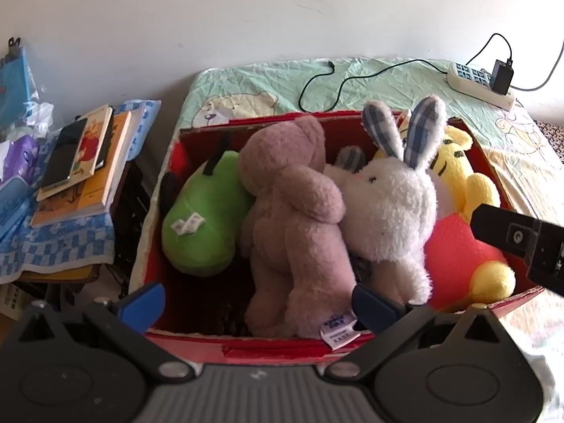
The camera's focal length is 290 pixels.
Input: From what you can see, is the green plush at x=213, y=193 narrow enough to fit between fingers opened to 10 centimetres?
(A) No
(B) Yes
Output: B
Input: Which way, left or right, should the blue checked cloth at x=79, y=242 be dragged across the image to reach the red cardboard box at x=193, y=300?
(A) left
(B) right
Output: B
Input: What vertical direction in the picture is the red cardboard box at x=193, y=300 from the white rabbit, up or down?
(A) down
(B) up
Output: A
Input: Horizontally in the photo, is the path from the blue checked cloth at x=79, y=242 to the white rabbit to the right or to the left?
(A) left
(B) right
Output: B
Input: With the green plush as the goal, is the required motion of the blue checked cloth at x=79, y=242 to the left or to the right in the image?
(A) right
(B) left
Output: A
